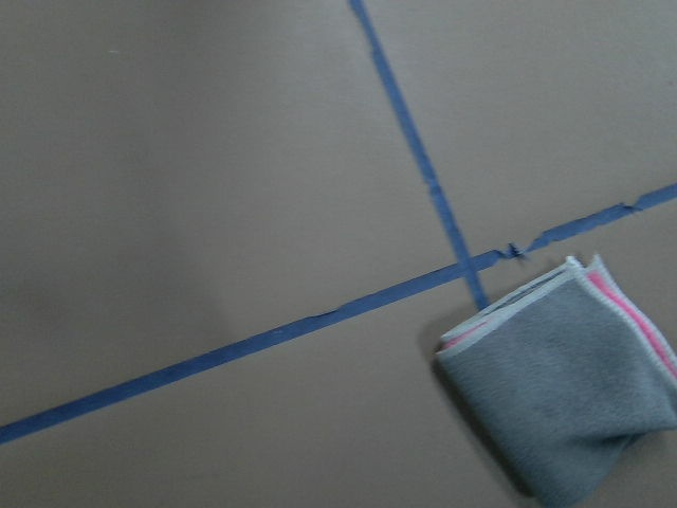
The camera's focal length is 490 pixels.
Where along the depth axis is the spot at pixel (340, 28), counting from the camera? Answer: 35.4 centimetres
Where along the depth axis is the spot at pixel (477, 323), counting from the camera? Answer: 33.4 centimetres
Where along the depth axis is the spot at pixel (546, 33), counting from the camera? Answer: 37.0 centimetres
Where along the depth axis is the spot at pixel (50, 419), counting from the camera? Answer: 30.2 centimetres
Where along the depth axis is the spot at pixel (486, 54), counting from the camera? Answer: 36.3 centimetres
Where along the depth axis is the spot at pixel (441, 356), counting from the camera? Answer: 32.6 centimetres
